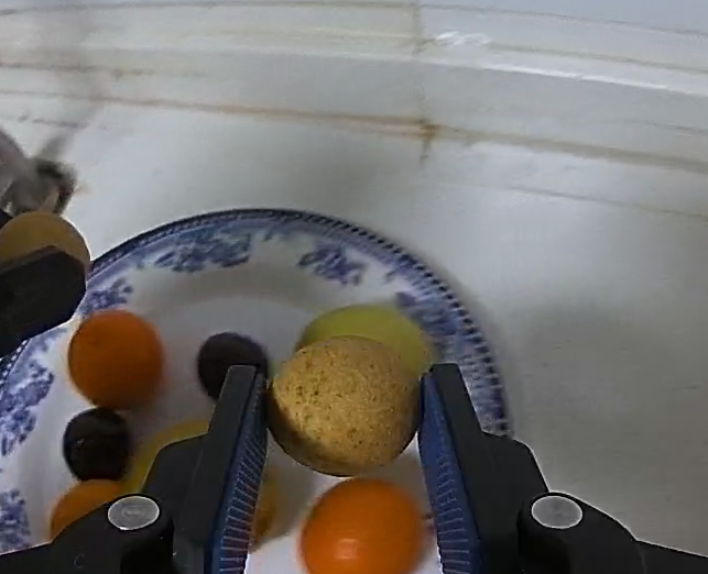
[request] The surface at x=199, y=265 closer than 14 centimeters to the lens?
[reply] No.
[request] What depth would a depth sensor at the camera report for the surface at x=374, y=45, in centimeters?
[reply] 30.0
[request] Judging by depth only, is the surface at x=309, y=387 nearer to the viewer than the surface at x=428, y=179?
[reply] Yes.
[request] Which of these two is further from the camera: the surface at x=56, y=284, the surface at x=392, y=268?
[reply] surface at x=392, y=268
